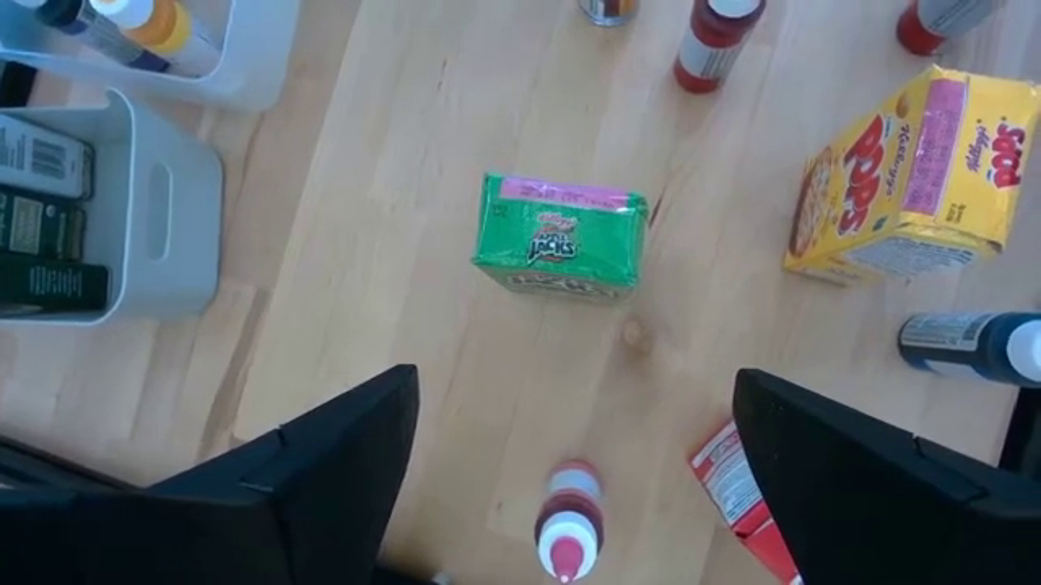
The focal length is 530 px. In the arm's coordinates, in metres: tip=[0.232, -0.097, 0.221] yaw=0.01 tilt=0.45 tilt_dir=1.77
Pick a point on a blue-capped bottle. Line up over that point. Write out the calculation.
Blue-capped bottle: pixel (978, 346)
Going straight down, the gripper lands at: (575, 360)
Gap right in the picture ≈ 0.192 m
Gap up in the picture ≈ 0.009 m
Picture right, in the arm's axes = (cos(yaw), sin(yaw)) = (cos(0.01), sin(0.01)) = (1.000, 0.010)
Picture up, in the arm's axes = (-sin(yaw), cos(yaw)) = (-0.010, 1.000)
Move = gap right * picture right + gap up * picture up = 0.192 * (1.000, 0.010) + 0.009 * (-0.010, 1.000) = (0.192, 0.011) m
New position = tip + move = (0.232, -0.097) + (0.192, 0.011) = (0.424, -0.086) m
Distance to move = sqrt(0.192^2 + 0.011^2) = 0.192 m
Already lined up (within 0.02 m)? 0.192 >= 0.02, so no
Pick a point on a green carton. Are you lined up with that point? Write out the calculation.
Green carton: pixel (558, 229)
Going straight down, the gripper lands at: (575, 360)
Gap right in the picture ≈ -0.006 m
Gap up in the picture ≈ 0.057 m
Picture right, in the arm's axes = (cos(yaw), sin(yaw)) = (cos(0.01), sin(0.01)) = (1.000, 0.010)
Picture up, in the arm's axes = (-sin(yaw), cos(yaw)) = (-0.010, 1.000)
Move = gap right * picture right + gap up * picture up = -0.006 * (1.000, 0.010) + 0.057 * (-0.010, 1.000) = (-0.007, 0.057) m
New position = tip + move = (0.232, -0.097) + (-0.007, 0.057) = (0.225, -0.040) m
Distance to move = sqrt((-0.007)^2 + 0.057^2) = 0.057 m
Lined up (within 0.02 m)? 0.057 >= 0.02, so no
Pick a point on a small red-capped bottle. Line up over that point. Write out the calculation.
Small red-capped bottle: pixel (709, 67)
Going straight down, the gripper lands at: (575, 360)
Gap right in the picture ≈ 0.079 m
Gap up in the picture ≈ 0.171 m
Picture right, in the arm's axes = (cos(yaw), sin(yaw)) = (cos(0.01), sin(0.01)) = (1.000, 0.010)
Picture up, in the arm's axes = (-sin(yaw), cos(yaw)) = (-0.010, 1.000)
Move = gap right * picture right + gap up * picture up = 0.079 * (1.000, 0.010) + 0.171 * (-0.010, 1.000) = (0.077, 0.172) m
New position = tip + move = (0.232, -0.097) + (0.077, 0.172) = (0.309, 0.075) m
Distance to move = sqrt(0.077^2 + 0.172^2) = 0.188 m
Already lined up (within 0.02 m)? 0.188 >= 0.02, so no
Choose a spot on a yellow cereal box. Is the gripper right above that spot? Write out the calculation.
Yellow cereal box: pixel (908, 194)
Going straight down, the gripper lands at: (575, 360)
Gap right in the picture ≈ 0.132 m
Gap up in the picture ≈ 0.069 m
Picture right, in the arm's axes = (cos(yaw), sin(yaw)) = (cos(0.01), sin(0.01)) = (1.000, 0.010)
Picture up, in the arm's axes = (-sin(yaw), cos(yaw)) = (-0.010, 1.000)
Move = gap right * picture right + gap up * picture up = 0.132 * (1.000, 0.010) + 0.069 * (-0.010, 1.000) = (0.131, 0.070) m
New position = tip + move = (0.232, -0.097) + (0.131, 0.070) = (0.363, -0.027) m
Distance to move = sqrt(0.131^2 + 0.070^2) = 0.149 m
Lined up (within 0.02 m)? 0.149 >= 0.02, so no
